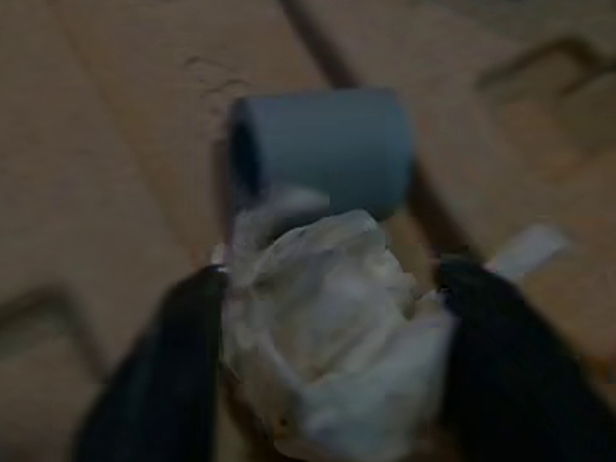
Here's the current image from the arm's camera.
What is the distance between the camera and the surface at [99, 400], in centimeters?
Around 8.1 cm
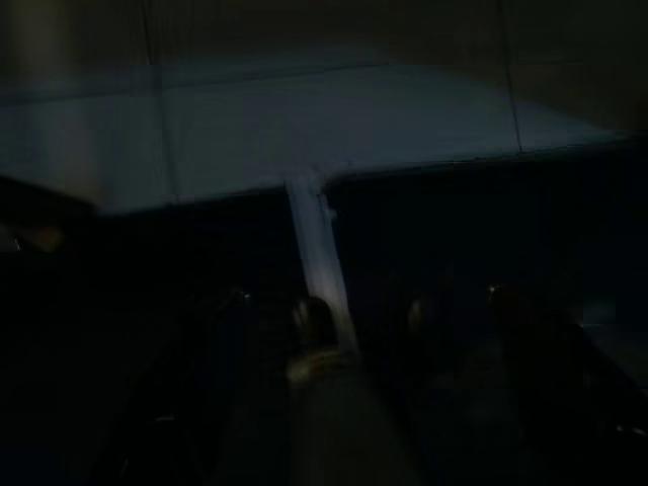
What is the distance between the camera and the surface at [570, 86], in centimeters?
Around 76.4 cm
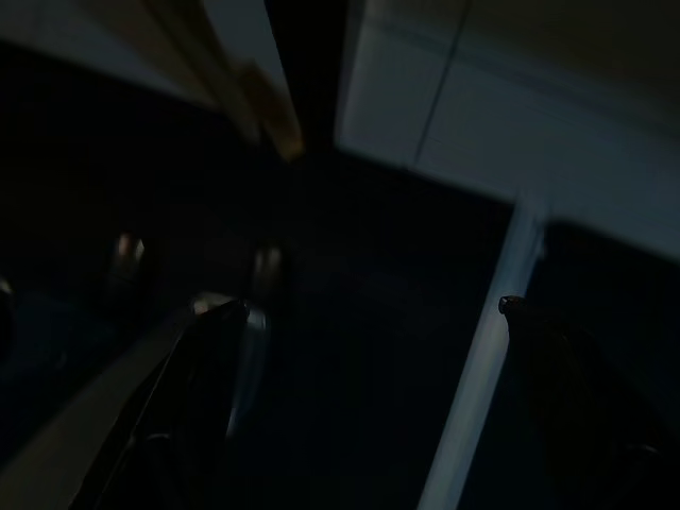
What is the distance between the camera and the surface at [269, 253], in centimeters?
Around 63.5 cm
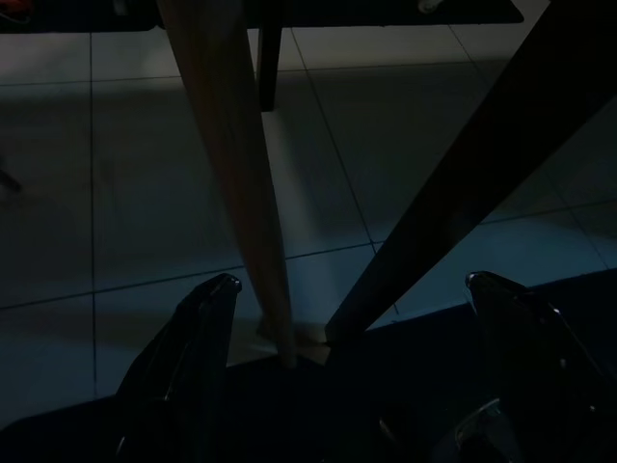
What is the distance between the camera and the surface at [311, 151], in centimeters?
Around 97.0 cm
